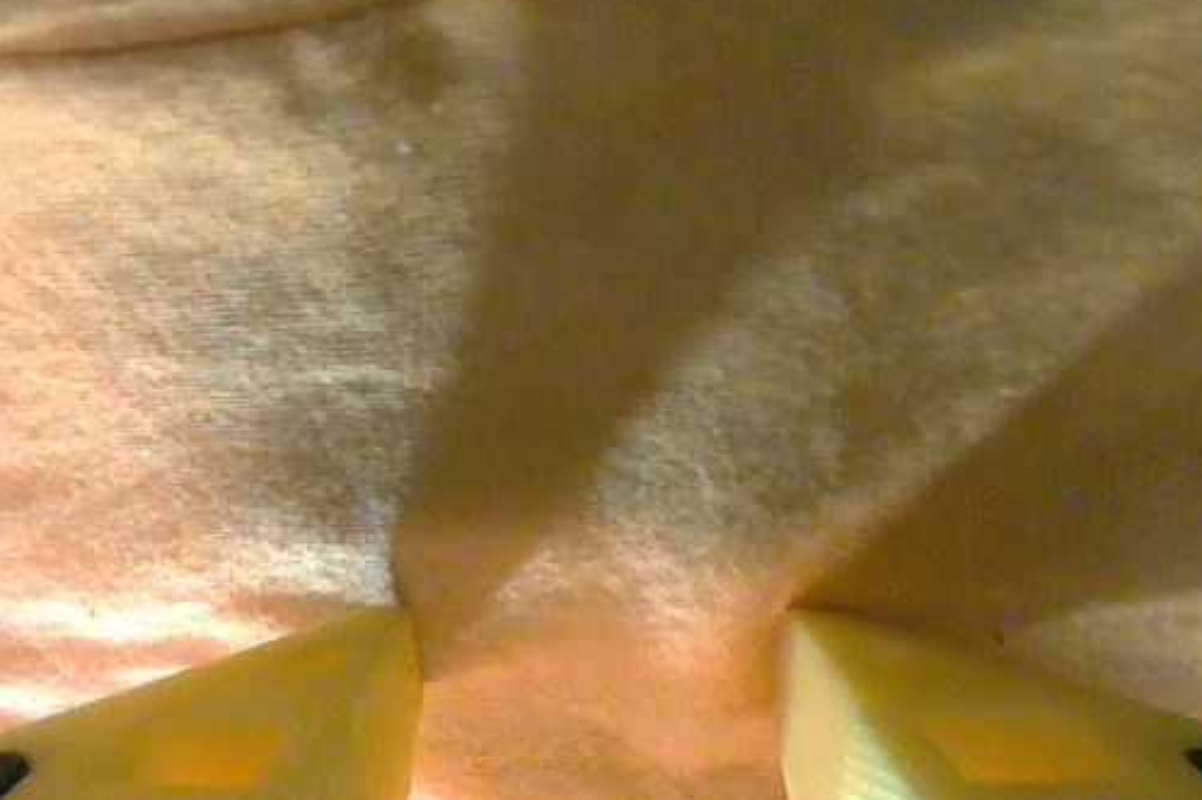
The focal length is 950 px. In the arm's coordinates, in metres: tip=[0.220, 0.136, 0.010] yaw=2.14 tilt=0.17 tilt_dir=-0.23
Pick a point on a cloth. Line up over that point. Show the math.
Cloth: pixel (622, 250)
Where the gripper would land: (597, 637)
Offset right in the image ≈ 0.003 m
Offset up in the image ≈ 0.046 m
Image right, in the arm's axes = (cos(yaw), sin(yaw)) = (cos(2.14), sin(2.14)) = (-0.539, 0.842)
Image up, in the arm's axes = (-sin(yaw), cos(yaw)) = (-0.842, -0.539)
Move = offset right × image right + offset up × image up = 0.003 × (-0.539, 0.842) + 0.046 × (-0.842, -0.539) = (-0.040, -0.022) m
Target = tip + move = (0.220, 0.136) + (-0.040, -0.022) = (0.180, 0.114) m
Length of the move = √((-0.040)² + (-0.022)²) = 0.046 m
Already lined up (within 0.02 m)? 0.046 ≥ 0.02, so no
